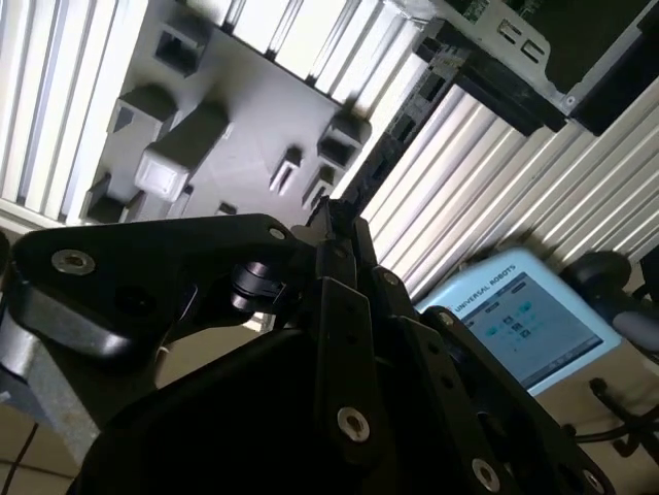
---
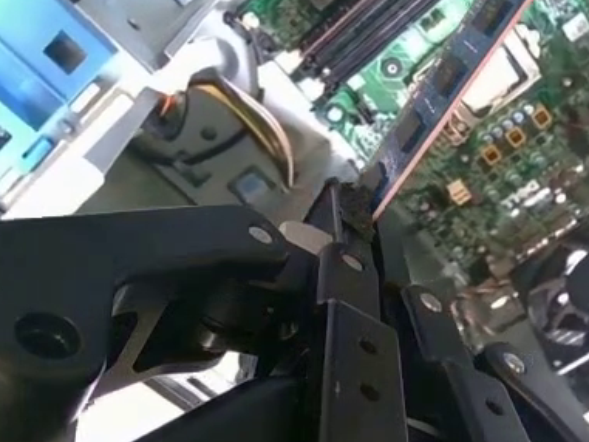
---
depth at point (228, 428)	7.3 centimetres
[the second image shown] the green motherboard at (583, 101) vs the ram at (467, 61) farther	the green motherboard
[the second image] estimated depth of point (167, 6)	28.1 centimetres
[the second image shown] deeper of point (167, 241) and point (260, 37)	point (260, 37)
